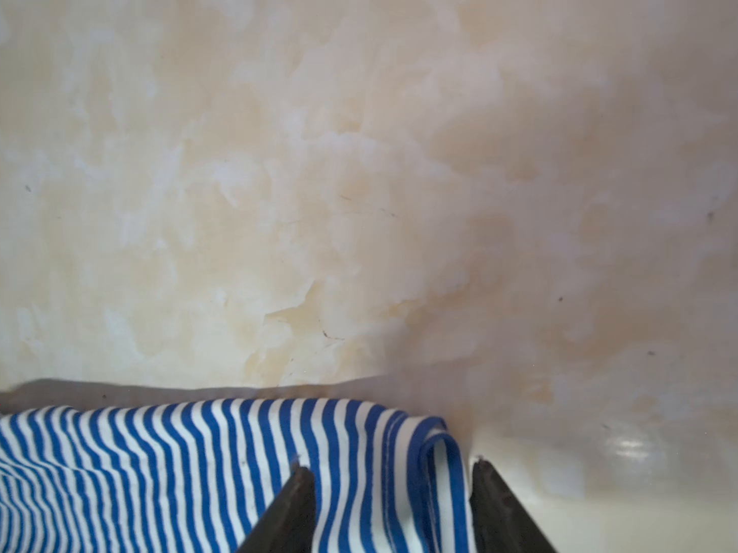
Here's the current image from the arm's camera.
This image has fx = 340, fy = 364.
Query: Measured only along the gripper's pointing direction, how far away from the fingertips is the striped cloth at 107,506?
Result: 4.1 cm
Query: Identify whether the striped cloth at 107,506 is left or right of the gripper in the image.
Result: Left
